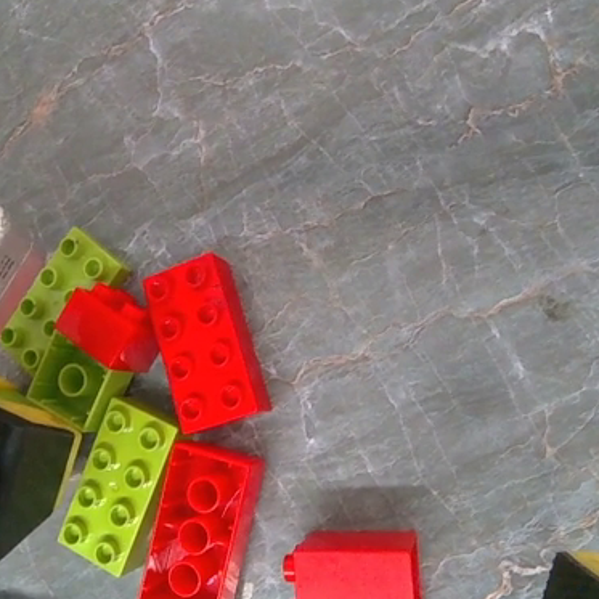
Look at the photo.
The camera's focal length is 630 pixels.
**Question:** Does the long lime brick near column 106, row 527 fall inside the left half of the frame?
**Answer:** yes

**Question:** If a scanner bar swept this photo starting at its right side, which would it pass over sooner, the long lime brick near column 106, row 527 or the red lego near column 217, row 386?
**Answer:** the red lego

